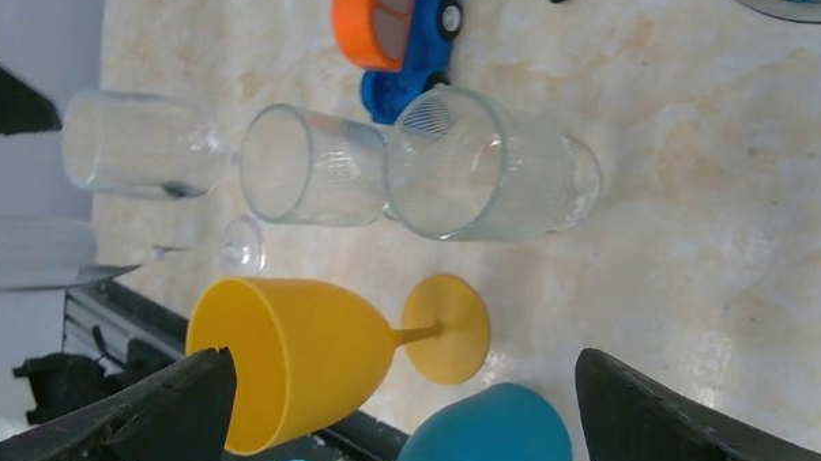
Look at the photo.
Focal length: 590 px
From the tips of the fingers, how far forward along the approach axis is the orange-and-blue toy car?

27.1 cm

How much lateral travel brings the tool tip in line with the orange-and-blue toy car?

left 0.7 cm

